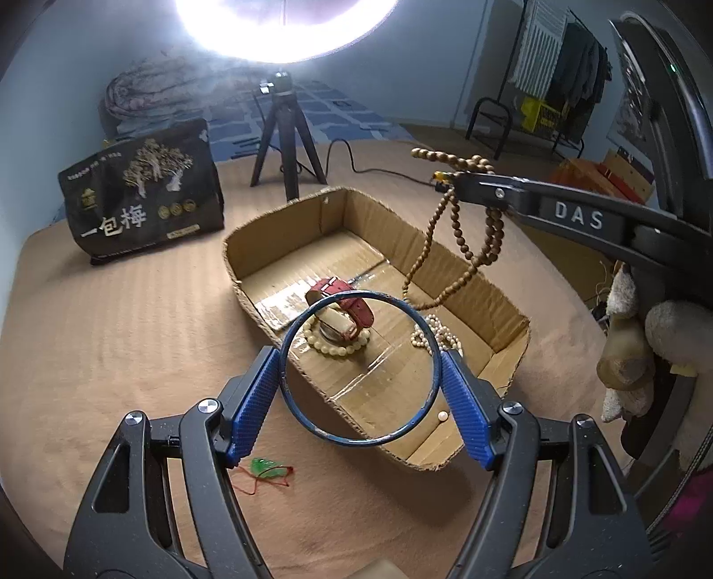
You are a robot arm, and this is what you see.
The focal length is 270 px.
[request] what is distance of the spot at pixel x=202, y=396 to the camera
[cm] Number only.
[reply] 19.8
[request] Tell me which of the spot at pixel x=243, y=191 and the spot at pixel x=499, y=305 is more distant from the lens.
[reply] spot at pixel x=243, y=191
[request] Estimate the camera's range to the spot at pixel x=288, y=204. [cm] Number only.
[reply] 27.4
[request] Tell me the distance from the camera to the spot at pixel x=161, y=97. [cm] Number only.
[reply] 63.0
[request] Along the viewing direction, how far away is the spot at pixel x=388, y=169? [cm] Number only.
[reply] 49.3
[request] The spot at pixel x=137, y=163 — depth? [cm] Number only.
[reply] 22.6
